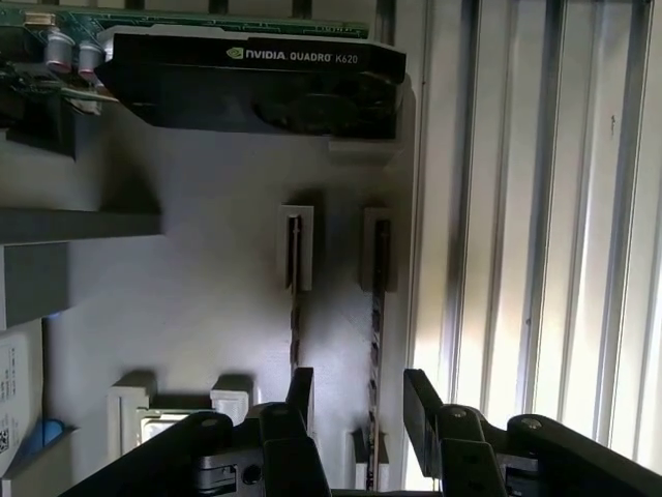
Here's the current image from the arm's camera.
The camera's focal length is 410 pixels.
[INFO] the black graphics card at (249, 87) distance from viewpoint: 0.13 meters
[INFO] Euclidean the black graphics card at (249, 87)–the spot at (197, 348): 0.12 meters
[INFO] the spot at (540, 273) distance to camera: 0.20 meters
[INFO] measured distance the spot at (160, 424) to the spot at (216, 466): 0.10 meters
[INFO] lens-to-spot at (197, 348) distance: 0.19 meters
